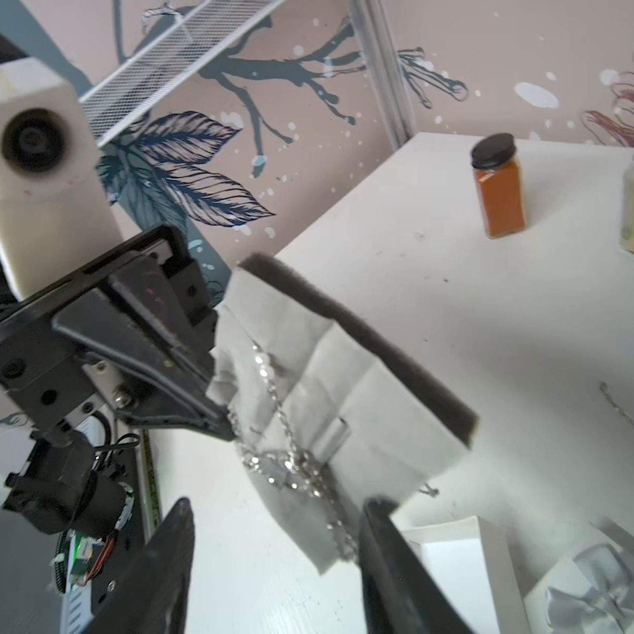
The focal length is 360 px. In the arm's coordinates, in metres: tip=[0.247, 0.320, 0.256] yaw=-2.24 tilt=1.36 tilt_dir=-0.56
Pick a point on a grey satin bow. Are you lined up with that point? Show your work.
Grey satin bow: at (628, 593)
Where the gripper would land if lowered vertically: (314, 549)
Error right in the image ≈ 0.111 m
Error up in the image ≈ 0.020 m, after correcting for the viewing angle (in raw pixels, the point is below the landing spot)
Image right, in the arm's axes = (cos(yaw), sin(yaw)) = (cos(-2.24), sin(-2.24)) = (-0.620, -0.784)
Image up, in the arm's axes = (-sin(yaw), cos(yaw)) = (0.784, -0.620)
Move = error right × image right + error up × image up = 0.111 × (-0.620, -0.784) + 0.020 × (0.784, -0.620) = (-0.053, -0.099) m
Goal = tip + move = (0.247, 0.320) + (-0.053, -0.099) = (0.194, 0.221) m
Length of the move = √((-0.053)² + (-0.099)²) = 0.112 m
Lined up (within 0.02 m)? 0.112 ≥ 0.02, so no
